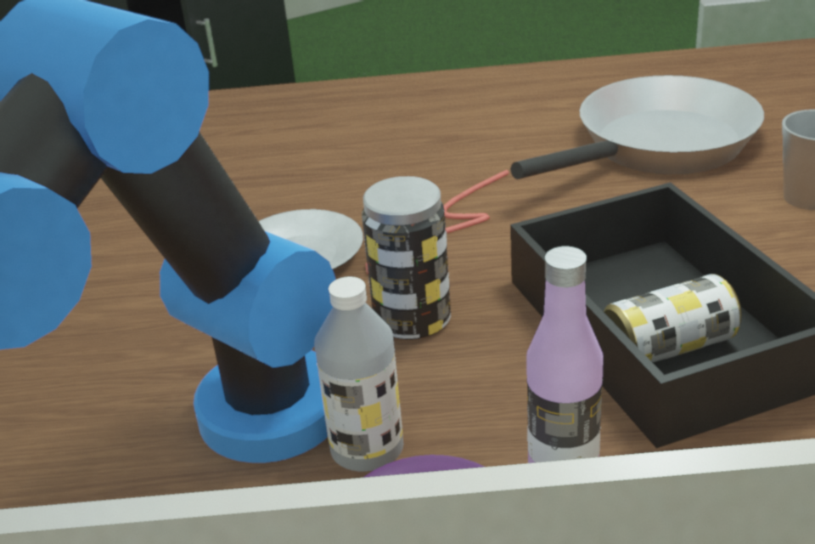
farther object (the can located at (679, 317) | the bottle located at (564, 368)) = can
point-to-point distance the can located at (679, 317)–point (10, 52) (cm) = 63.1
point (750, 141) camera depth (cm) = 142.0
far object point (186, 297) vs the pan located at (659, 127) = pan located at (659, 127)
